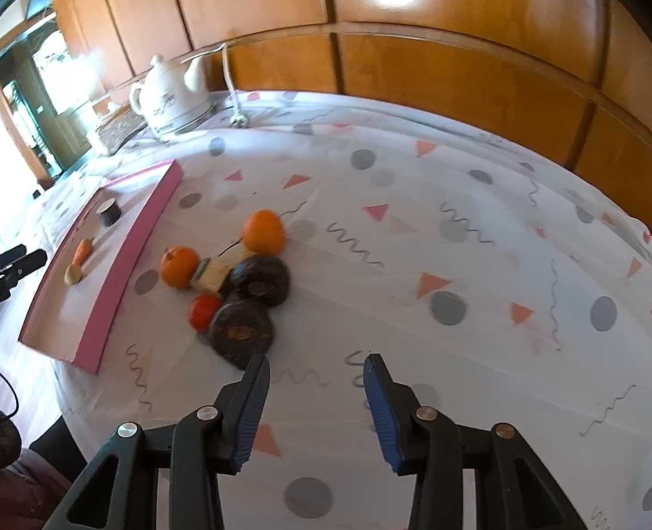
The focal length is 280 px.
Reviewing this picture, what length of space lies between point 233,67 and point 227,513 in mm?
698

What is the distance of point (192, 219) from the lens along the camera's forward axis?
11.38 inches

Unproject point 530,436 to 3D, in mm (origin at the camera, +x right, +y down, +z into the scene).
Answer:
(152, 120, 129)

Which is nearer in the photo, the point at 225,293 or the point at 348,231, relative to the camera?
the point at 225,293

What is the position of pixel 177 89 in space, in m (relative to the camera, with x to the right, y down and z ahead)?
(-0.290, -0.361, 0.410)

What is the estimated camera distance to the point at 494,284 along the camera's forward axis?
21.0 centimetres

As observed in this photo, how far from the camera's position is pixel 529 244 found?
0.703 feet

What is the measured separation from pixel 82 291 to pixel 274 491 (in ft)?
1.038

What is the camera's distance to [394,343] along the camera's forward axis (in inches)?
7.49

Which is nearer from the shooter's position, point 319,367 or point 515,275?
point 319,367

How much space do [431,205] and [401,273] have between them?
9.6cm

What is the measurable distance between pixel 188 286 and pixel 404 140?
281mm

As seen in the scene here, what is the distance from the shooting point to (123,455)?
46 mm

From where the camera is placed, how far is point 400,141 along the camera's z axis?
0.973 ft

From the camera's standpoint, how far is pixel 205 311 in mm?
193

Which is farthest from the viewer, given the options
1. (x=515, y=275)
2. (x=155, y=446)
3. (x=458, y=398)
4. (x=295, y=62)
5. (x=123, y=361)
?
(x=295, y=62)

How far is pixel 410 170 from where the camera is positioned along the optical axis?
29.6cm

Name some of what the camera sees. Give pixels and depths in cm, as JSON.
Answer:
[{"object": "patterned cloth", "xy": [456, 242], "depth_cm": 24.0}, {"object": "tray", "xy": [143, 238], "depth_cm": 26.7}, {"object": "pale block", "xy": [212, 275], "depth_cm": 20.6}, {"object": "small red fruit", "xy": [204, 310], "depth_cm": 19.4}]
